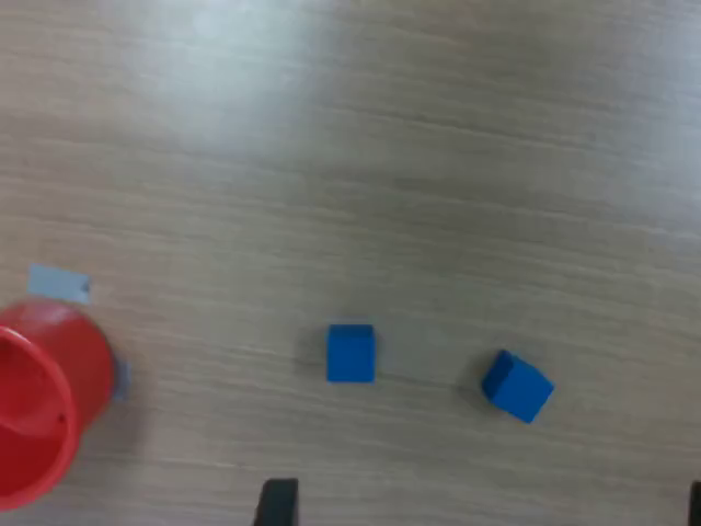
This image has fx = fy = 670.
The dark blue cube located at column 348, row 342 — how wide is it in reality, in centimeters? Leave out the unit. 2.5
